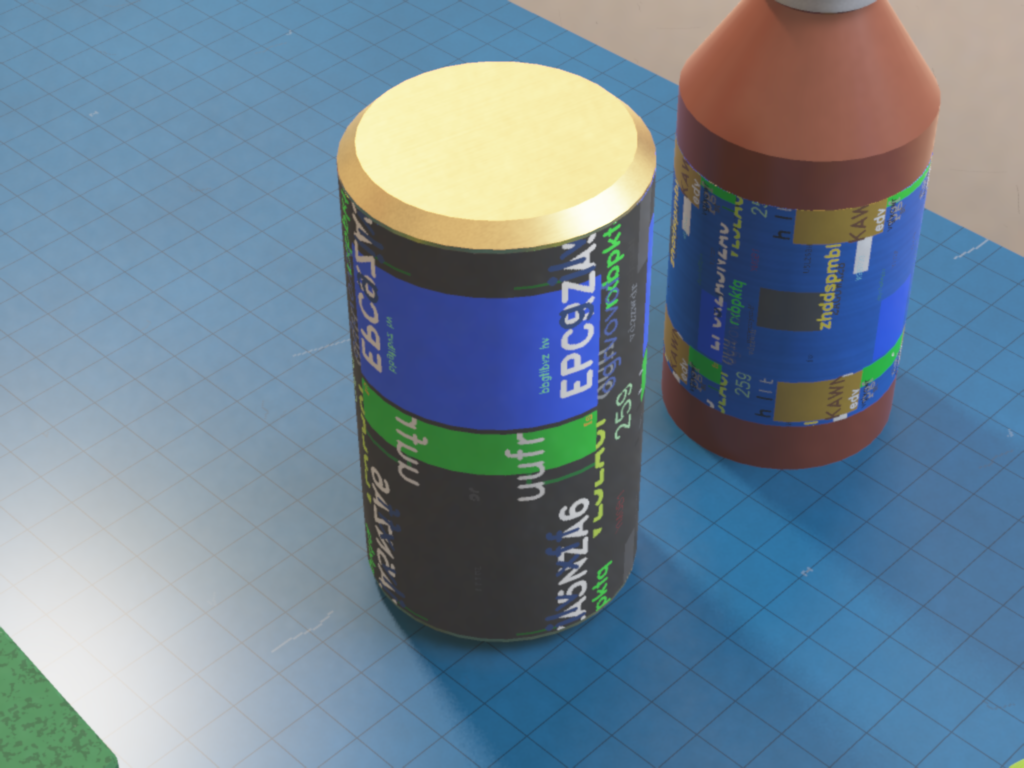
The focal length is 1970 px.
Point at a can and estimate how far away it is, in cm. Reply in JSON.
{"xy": [499, 343], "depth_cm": 39.8}
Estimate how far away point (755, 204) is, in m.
0.455
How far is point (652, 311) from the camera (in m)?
0.555
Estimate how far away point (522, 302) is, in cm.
39.1
